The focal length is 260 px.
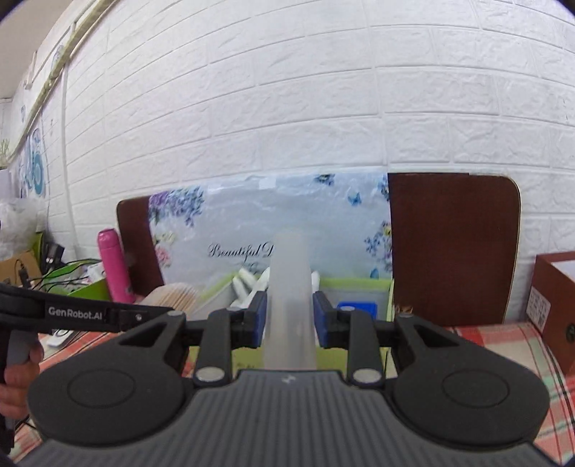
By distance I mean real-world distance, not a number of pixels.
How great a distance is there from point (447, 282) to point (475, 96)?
288 millimetres

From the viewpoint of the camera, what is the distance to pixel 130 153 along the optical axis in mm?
555

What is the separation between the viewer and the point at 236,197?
1.456 ft

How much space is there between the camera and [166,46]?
448 mm

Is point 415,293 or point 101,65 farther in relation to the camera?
point 101,65

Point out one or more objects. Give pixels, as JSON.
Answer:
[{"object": "frosted tube", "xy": [289, 284]}]

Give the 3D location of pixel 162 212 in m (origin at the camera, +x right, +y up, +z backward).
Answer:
(-0.263, 0.042, -0.517)

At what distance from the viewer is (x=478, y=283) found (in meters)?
0.33

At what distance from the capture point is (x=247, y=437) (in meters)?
0.04

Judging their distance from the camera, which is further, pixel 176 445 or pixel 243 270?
pixel 243 270

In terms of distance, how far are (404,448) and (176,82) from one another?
611 mm

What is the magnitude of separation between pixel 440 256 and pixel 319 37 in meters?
0.39

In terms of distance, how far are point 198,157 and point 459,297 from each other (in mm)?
521

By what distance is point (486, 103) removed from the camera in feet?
0.93

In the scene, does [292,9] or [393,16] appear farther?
[292,9]

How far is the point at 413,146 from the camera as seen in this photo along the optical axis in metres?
0.35

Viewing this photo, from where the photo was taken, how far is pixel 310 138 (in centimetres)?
40.0

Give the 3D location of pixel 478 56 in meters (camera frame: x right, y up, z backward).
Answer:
(0.293, 0.270, -0.263)
